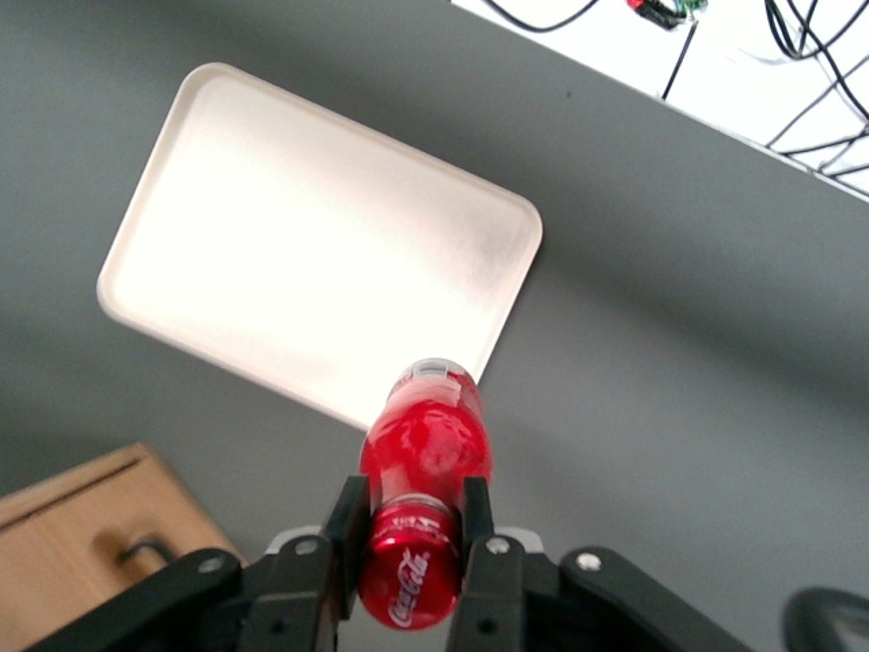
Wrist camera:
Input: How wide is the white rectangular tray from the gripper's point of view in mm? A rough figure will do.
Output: 267 millimetres or so.
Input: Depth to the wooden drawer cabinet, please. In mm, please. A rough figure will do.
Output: Looks like 380 millimetres.
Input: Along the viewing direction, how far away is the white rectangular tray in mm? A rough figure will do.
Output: About 503 millimetres from the camera.
